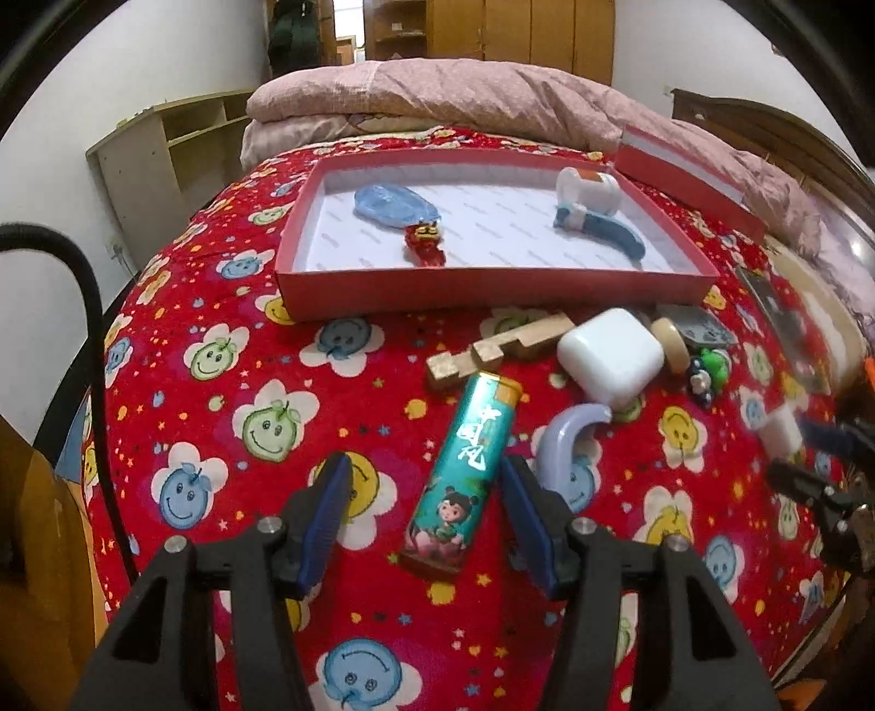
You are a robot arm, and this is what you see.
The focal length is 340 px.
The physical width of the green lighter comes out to 22 mm.
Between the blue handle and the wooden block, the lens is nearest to the wooden block.
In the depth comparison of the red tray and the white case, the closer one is the white case.
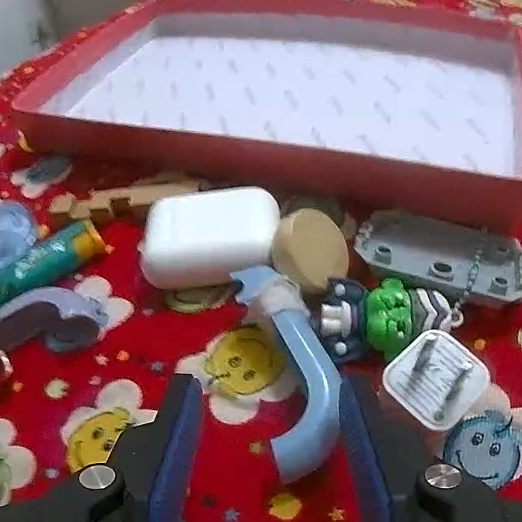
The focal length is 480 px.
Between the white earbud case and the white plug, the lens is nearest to the white plug.
